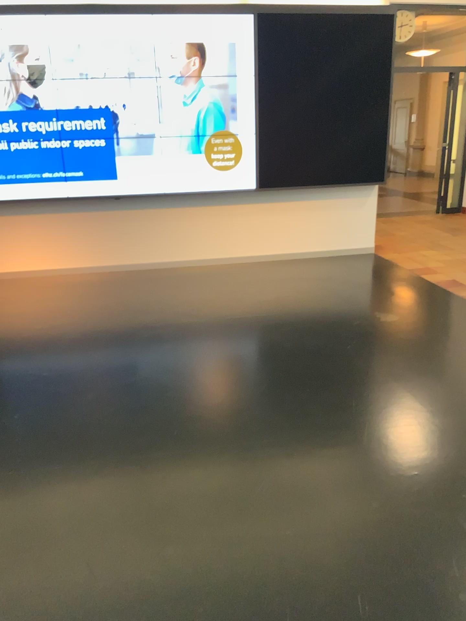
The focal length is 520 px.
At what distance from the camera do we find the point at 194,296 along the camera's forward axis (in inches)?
195

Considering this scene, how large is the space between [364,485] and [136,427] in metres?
1.23

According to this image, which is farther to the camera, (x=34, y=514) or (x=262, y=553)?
(x=34, y=514)

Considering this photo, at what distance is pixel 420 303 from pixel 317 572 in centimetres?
328

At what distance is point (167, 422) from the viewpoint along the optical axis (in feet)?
9.39

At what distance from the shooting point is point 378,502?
2215 millimetres

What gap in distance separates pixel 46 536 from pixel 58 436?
0.73 m

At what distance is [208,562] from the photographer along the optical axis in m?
1.93

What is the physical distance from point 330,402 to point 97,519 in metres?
1.46

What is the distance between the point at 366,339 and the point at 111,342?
1937 millimetres

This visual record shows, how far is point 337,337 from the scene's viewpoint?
397 cm

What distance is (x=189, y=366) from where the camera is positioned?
3.54 meters

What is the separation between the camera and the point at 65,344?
13.0 feet

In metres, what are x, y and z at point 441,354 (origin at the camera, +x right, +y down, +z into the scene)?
(1.47, 0.35, 3.64)

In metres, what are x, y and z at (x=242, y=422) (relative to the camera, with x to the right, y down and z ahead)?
(0.06, 0.65, 2.85)

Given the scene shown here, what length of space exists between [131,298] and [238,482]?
2.93m

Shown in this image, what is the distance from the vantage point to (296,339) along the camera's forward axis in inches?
155

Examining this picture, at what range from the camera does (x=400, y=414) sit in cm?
288

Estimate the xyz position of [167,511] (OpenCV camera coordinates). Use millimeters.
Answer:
(-271, 876, 2188)
